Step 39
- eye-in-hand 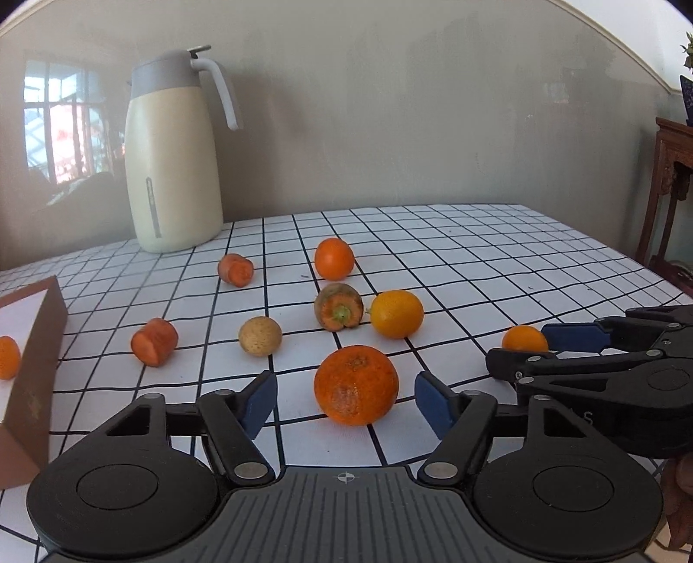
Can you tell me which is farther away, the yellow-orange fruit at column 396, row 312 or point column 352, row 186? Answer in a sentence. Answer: Between point column 352, row 186 and the yellow-orange fruit at column 396, row 312, the one that lies farther from the camera is point column 352, row 186.
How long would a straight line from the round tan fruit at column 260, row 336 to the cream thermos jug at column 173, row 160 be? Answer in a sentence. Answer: As the crow flies, the round tan fruit at column 260, row 336 to the cream thermos jug at column 173, row 160 is 28.5 cm.
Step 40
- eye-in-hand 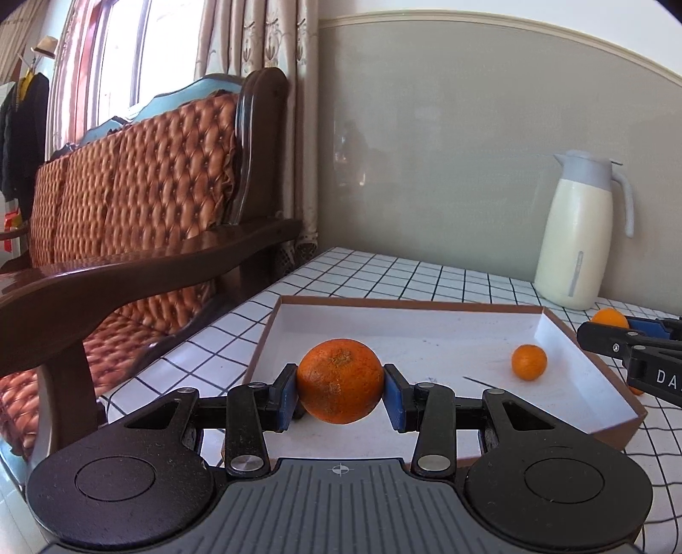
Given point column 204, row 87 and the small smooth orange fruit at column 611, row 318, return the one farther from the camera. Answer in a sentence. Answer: When point column 204, row 87 and the small smooth orange fruit at column 611, row 318 are compared by camera distance, the farther is point column 204, row 87.
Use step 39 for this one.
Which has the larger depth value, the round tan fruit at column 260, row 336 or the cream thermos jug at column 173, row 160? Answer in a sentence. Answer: Out of the round tan fruit at column 260, row 336 and the cream thermos jug at column 173, row 160, the one further from the camera is the cream thermos jug.
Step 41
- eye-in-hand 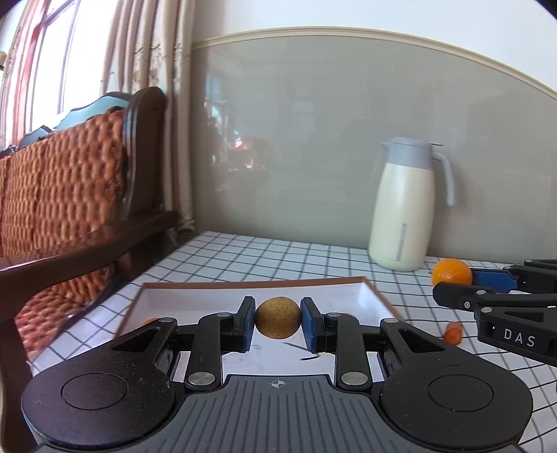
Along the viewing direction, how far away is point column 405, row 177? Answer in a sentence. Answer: The distance between the lens and point column 405, row 177 is 46.0 cm.
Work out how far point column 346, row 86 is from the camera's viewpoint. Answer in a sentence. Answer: In this image, the depth of point column 346, row 86 is roughly 54.3 cm.
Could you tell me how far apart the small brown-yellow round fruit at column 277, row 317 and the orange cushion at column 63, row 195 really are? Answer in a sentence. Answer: The estimated distance from the orange cushion at column 63, row 195 to the small brown-yellow round fruit at column 277, row 317 is 80.2 cm.
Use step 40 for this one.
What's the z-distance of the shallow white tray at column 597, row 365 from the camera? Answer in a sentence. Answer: From where the picture was taken, the shallow white tray at column 597, row 365 is about 24.5 cm away.
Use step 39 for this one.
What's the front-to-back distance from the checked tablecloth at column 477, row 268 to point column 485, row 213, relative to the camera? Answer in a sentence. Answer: The range offset of point column 485, row 213 beyond the checked tablecloth at column 477, row 268 is 19.8 cm.
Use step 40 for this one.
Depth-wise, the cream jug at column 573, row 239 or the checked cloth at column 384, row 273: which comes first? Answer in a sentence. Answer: Of the cream jug at column 573, row 239 and the checked cloth at column 384, row 273, nearest the camera position is the cream jug.
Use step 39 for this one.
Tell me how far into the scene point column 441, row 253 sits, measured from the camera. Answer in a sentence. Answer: The distance between the lens and point column 441, row 253 is 36.5 cm.
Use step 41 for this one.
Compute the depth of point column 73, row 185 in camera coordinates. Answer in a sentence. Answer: The camera is separated from point column 73, row 185 by 55.8 cm.
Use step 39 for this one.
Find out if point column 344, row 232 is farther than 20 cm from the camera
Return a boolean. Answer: True
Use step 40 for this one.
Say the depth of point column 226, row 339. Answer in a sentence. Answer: Point column 226, row 339 has a depth from the camera of 34.8 cm.
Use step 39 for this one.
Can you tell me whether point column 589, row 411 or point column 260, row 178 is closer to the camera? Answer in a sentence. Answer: Of the two, point column 589, row 411 and point column 260, row 178, the one nearest the camera is point column 589, row 411.
